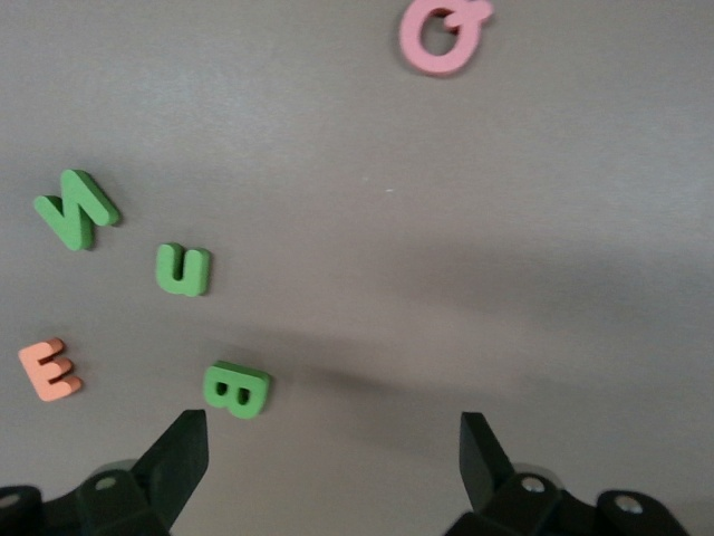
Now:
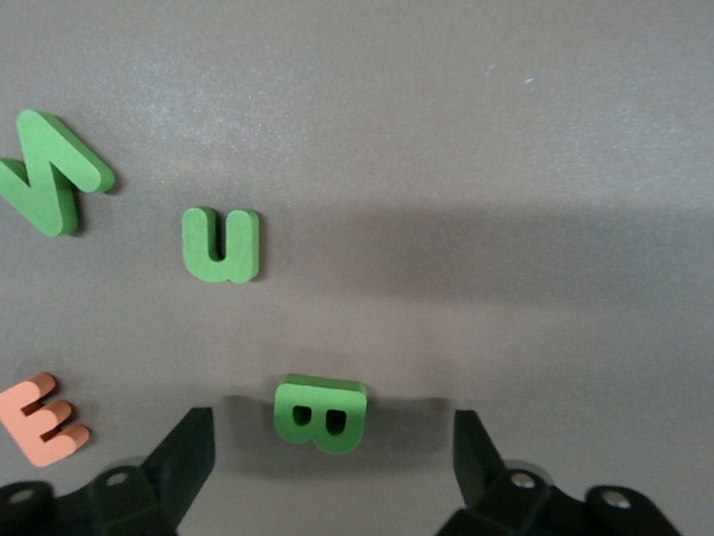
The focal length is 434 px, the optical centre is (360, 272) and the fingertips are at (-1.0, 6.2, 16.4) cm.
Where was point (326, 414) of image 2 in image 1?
[238, 390]
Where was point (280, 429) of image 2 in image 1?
[207, 396]
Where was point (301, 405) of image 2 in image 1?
[222, 382]
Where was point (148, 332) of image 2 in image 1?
[129, 320]
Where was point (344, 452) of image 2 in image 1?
[248, 417]
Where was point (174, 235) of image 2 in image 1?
[152, 258]
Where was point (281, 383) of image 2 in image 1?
[210, 365]
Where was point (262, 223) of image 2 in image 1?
[211, 258]
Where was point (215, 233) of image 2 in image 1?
[179, 261]
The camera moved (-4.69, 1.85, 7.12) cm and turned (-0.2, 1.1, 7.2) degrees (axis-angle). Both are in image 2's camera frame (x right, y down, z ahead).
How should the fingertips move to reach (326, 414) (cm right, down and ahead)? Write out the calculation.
Match in image 1: (238, 390)
Lens distortion: small
Without the rotation = (238, 390) rotated by (0.2, -1.1, -7.2) degrees = (245, 404)
Disparity in x = 245 − 326 = -81 px
Pixels from centre = 245 − 360 = -115 px
Depth = (focal length × move right − pixels from centre × move ahead) ÷ disparity = (434 × (-4.69) − (-115) × 7.12) ÷ (-81) = (-2035.46 − (-818.8)) ÷ (-81) = -1216.66 ÷ (-81) = 15.0 cm
Right of the camera = (x − centre x) × depth ÷ focal length = (326 − 360) × 15.0 ÷ 434 = -1.2 cm
Down from the camera = (y − centre y) × depth ÷ focal length = (414 − 272) × 15.0 ÷ 434 = 4.9 cm
From the fingertips = (right, down, depth) − fingertips = (-1.2, 4.9, 15.0) − (-1.0, 6.2, 16.4) = (-0.2, -1.3, -1.4) cm
Between the fingers? maybe
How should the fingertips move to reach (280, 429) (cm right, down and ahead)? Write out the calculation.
Match in image 1: (207, 396)
Lens distortion: small
Without the rotation = (207, 396) rotated by (0.2, -1.1, -7.2) degrees = (215, 414)
Disparity in x = 215 − 280 = -65 px
Pixels from centre = 215 − 360 = -145 px
Depth = (focal length × move right − pixels from centre × move ahead) ÷ disparity = (434 × (-4.69) − (-145) × 7.12) ÷ (-65) = (-2035.46 − (-1032.4)) ÷ (-65) = -1003.06 ÷ (-65) = 15.4 cm
Right of the camera = (x − centre x) × depth ÷ focal length = (280 − 360) × 15.4 ÷ 434 = -2.8 cm
Down from the camera = (y − centre y) × depth ÷ focal length = (429 − 272) × 15.4 ÷ 434 = 5.6 cm
From the fingertips = (right, down, depth) − fingertips = (-2.8, 5.6, 15.4) − (-1.0, 6.2, 16.4) = (-1.8, -0.6, -1.0) cm
Between the fingers? yes
